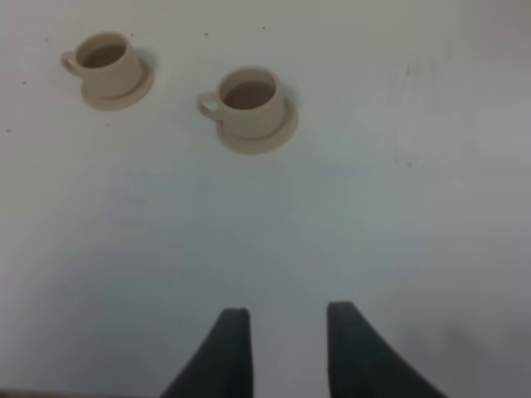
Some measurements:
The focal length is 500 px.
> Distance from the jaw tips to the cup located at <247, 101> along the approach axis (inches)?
11.6 inches
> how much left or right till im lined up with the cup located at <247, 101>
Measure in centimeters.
1.6 centimeters to the left
